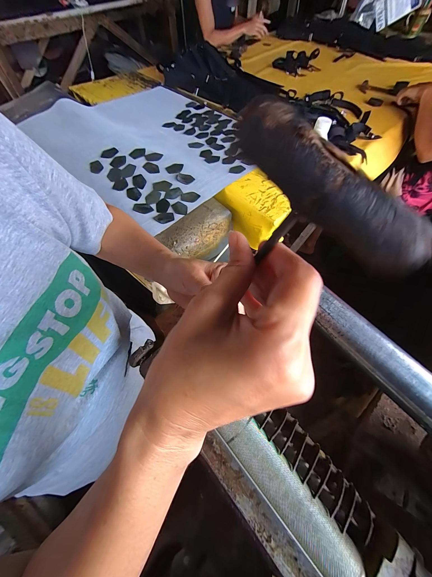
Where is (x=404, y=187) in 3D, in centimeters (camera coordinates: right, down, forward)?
(88.9, -47.5, 102.3)

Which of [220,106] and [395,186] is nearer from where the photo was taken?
[220,106]

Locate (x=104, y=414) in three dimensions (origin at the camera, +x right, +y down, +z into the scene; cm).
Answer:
(-14.8, 16.8, 29.0)

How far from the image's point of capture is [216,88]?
0.991 meters

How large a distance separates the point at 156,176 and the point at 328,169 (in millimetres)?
695

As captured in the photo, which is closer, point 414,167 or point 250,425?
point 250,425

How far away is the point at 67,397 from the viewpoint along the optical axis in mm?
216

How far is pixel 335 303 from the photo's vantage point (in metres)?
0.212

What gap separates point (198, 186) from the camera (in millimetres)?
654

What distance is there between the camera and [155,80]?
1.120 metres

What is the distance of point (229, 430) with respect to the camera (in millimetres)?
216

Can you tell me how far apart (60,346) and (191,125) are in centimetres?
96.0

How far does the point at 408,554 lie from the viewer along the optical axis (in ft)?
0.592

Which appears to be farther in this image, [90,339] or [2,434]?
[90,339]

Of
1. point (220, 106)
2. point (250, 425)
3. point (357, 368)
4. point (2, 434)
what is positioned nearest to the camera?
point (2, 434)

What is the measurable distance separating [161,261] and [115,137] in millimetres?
758

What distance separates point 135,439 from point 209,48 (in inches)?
63.10

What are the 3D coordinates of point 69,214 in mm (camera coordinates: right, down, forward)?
(-170, -86, 252)

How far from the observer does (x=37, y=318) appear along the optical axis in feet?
0.624

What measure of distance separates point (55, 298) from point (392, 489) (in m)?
0.527

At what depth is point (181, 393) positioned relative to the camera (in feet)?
0.320

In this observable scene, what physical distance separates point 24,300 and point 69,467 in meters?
0.269

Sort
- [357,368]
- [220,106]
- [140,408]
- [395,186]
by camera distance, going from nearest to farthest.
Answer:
[140,408] → [357,368] → [220,106] → [395,186]
